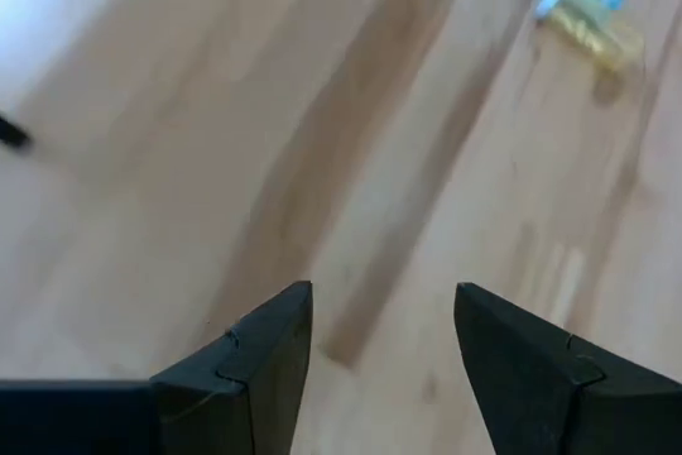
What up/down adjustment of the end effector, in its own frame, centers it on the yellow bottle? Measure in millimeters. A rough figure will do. up by 80 millimetres
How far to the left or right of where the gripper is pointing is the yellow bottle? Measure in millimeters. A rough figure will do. right by 145 millimetres
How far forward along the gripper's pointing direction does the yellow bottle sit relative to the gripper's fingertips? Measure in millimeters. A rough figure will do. 186 millimetres
